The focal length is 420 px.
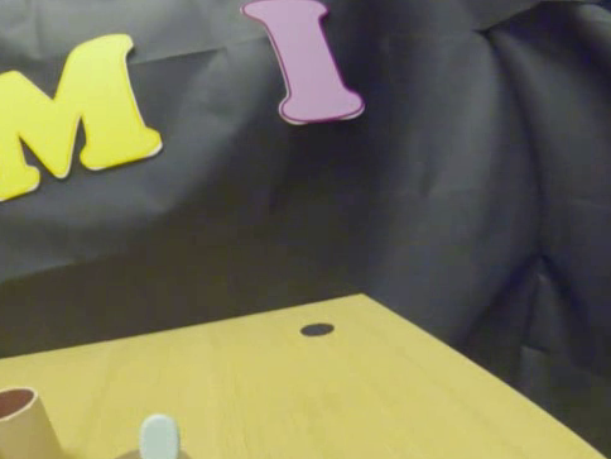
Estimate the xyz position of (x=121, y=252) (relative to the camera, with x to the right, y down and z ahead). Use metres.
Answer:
(-0.329, 0.039, 0.684)

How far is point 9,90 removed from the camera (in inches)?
26.12

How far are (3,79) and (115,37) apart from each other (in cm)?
26.9

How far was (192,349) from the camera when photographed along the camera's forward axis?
591mm

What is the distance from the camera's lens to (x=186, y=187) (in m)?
0.700

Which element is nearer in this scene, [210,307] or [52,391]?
[52,391]

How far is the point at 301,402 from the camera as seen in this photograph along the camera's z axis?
391 millimetres

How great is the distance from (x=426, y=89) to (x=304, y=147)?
296 millimetres

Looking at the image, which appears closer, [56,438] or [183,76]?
[56,438]

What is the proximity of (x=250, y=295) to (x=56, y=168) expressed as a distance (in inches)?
18.35

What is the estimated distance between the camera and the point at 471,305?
2.497 ft

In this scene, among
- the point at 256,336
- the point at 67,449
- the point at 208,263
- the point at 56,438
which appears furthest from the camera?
the point at 208,263

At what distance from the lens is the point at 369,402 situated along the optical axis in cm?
38.0

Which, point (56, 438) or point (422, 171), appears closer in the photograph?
point (56, 438)

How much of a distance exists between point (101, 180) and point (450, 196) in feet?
2.123

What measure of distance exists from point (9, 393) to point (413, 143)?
76.4 cm

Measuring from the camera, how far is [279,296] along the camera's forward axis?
0.743 metres

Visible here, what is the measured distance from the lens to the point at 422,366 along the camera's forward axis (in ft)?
1.481

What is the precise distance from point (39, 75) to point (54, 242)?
42.6 centimetres

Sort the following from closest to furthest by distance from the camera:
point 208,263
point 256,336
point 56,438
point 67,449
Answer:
point 56,438, point 67,449, point 256,336, point 208,263

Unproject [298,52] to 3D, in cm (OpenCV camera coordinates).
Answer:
(1.8, -38.2, 70.9)

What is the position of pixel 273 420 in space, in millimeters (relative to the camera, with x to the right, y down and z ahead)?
(-23, 209, 360)

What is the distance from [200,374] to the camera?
1.596ft
